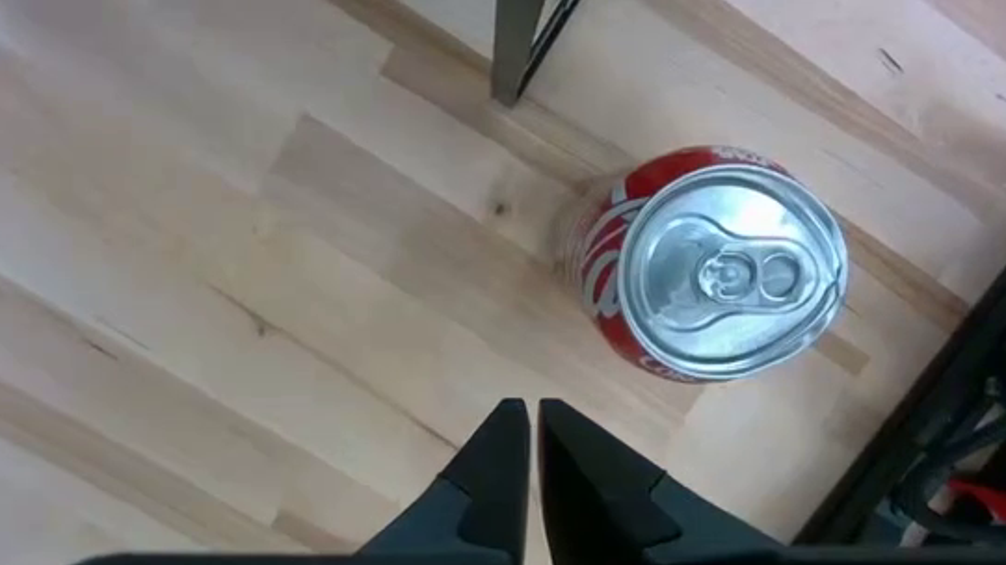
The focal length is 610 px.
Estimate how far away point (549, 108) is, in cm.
25.8
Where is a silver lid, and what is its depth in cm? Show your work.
Position in the image: (735, 257)
Edges: (624, 309), (836, 230)
Apparent size = sqrt((836 - 624)**2 + (309 - 230)**2) = 226 px
Real size ~ 5.3 cm
Depth = focal length * real size / apparent size = 610 * 5.3 / 226 = 14.3 cm
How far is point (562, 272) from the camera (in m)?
0.271
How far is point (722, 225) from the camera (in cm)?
14.4
